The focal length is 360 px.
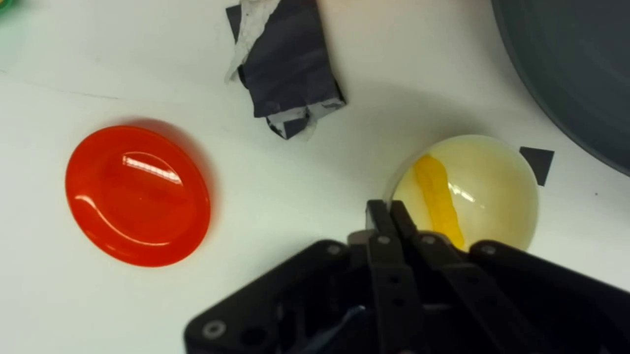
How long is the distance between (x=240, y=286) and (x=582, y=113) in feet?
0.744

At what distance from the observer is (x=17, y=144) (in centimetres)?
24.4

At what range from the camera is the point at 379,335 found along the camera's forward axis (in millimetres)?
75

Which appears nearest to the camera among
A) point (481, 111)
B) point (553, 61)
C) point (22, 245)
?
point (553, 61)

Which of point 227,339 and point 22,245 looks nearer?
point 227,339

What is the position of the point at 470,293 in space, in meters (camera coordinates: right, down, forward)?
(0.039, 0.030, 0.092)

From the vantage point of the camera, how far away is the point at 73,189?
23.4 cm

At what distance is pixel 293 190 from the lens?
8.94 inches

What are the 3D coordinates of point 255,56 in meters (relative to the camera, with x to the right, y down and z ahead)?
(-0.034, -0.068, 0.202)

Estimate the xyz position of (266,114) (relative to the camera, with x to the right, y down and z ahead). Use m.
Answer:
(-0.029, -0.036, 0.207)

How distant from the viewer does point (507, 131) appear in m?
0.199

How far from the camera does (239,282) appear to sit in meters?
0.254

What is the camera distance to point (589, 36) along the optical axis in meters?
0.178

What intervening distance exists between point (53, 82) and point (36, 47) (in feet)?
0.071

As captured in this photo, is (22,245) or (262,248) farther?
(22,245)

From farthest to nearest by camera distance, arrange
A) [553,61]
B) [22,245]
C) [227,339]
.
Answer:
[22,245] → [553,61] → [227,339]

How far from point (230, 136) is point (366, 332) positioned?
0.163 meters

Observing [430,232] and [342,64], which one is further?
[342,64]

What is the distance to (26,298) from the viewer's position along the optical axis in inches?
11.24

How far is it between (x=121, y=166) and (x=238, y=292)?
0.560ft

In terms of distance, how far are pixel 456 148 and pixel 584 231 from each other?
9.9 centimetres

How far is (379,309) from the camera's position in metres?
0.085

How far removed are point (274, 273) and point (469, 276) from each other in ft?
0.181
